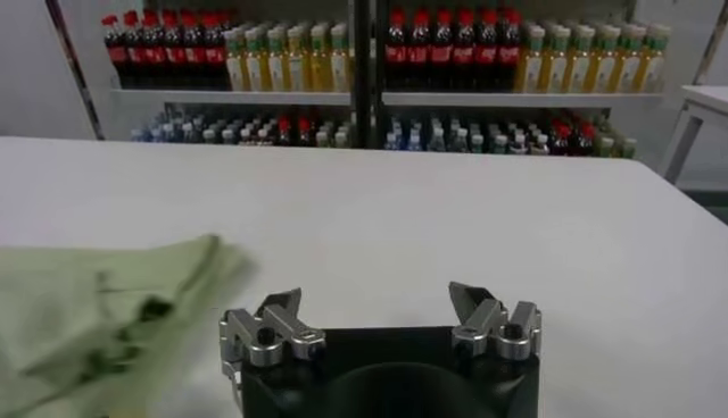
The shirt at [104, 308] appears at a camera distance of 31.6 centimetres.
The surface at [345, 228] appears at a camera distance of 42.4 centimetres.
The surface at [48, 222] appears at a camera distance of 44.0 centimetres.
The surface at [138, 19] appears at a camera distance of 130.7 centimetres.
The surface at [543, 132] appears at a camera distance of 133.7 centimetres.
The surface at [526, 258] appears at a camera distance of 37.6 centimetres.
